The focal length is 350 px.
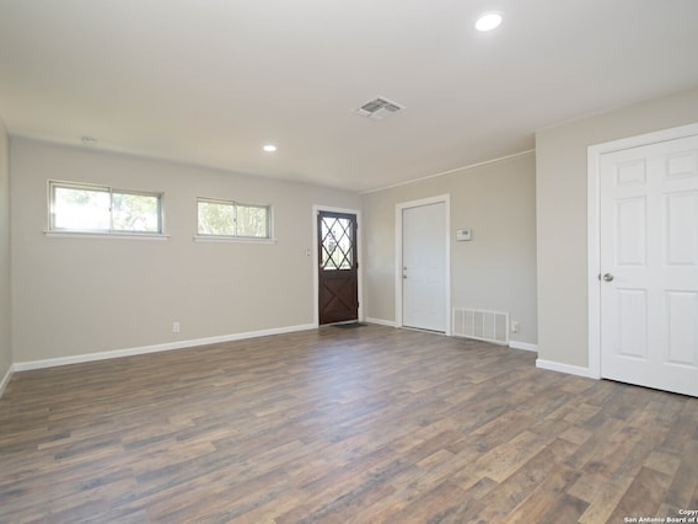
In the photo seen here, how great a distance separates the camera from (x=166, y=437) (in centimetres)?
236

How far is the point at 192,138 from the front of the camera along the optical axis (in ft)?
12.9

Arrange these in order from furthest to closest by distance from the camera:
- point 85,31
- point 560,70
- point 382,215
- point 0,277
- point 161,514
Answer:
point 382,215 > point 0,277 > point 560,70 > point 85,31 > point 161,514

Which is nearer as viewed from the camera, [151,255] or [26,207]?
[26,207]

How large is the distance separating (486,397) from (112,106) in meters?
4.21

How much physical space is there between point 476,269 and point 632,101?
2686 millimetres

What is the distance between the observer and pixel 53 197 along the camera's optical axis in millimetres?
4089

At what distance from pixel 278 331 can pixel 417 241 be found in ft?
9.38

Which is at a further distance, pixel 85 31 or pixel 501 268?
pixel 501 268

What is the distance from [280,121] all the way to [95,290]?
10.3 ft

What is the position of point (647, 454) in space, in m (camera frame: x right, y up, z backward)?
(1.81, -1.17, -2.18)

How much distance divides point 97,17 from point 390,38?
5.74 ft

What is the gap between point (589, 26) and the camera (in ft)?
7.18

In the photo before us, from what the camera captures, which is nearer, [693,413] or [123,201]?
[693,413]

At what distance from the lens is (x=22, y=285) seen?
151 inches

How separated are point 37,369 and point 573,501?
509 centimetres

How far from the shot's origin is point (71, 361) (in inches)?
161

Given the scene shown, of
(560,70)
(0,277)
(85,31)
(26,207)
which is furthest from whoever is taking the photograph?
(26,207)

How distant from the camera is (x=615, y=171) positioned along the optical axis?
3438 mm

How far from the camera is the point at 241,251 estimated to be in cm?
551

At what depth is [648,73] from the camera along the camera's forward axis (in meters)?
2.76

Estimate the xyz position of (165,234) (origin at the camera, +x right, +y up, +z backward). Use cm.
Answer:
(-254, 38, -476)

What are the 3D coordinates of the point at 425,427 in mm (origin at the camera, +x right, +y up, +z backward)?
(544, -1177, -2511)
